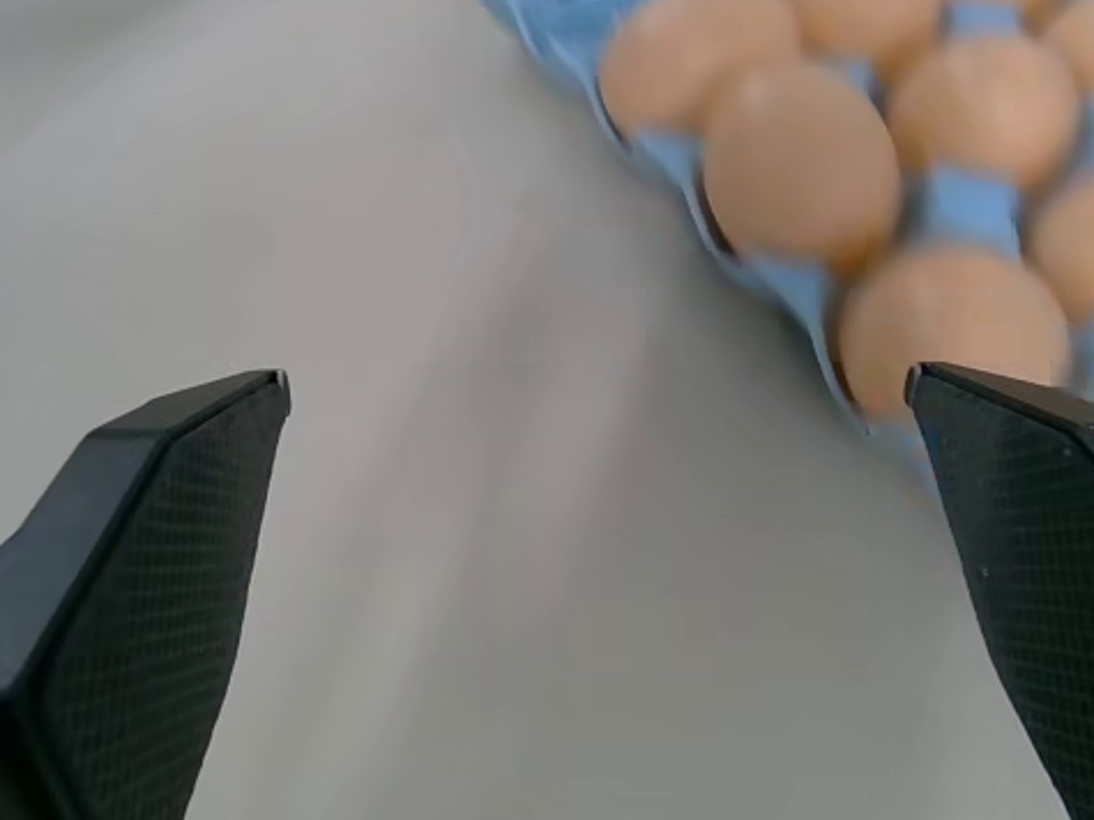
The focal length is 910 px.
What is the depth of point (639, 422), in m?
0.20
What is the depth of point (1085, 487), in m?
0.07
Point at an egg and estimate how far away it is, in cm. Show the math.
Position in the image: (943, 302)
Edges: (839, 353), (1053, 298)
Size in pixels = √((1053 − 839)² + (353 − 298)²) = 221 px
Physical size ≈ 4.0 cm
Distance from the camera = focal length × physical size / size in pixels = 910 × 4.0 / 221 = 16.5 cm
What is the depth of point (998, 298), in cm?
16.3
